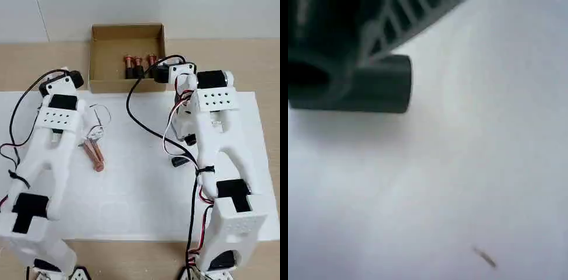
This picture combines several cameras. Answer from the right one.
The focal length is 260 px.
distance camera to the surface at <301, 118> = 19 cm
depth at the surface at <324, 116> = 19 cm
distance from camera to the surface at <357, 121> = 20 cm
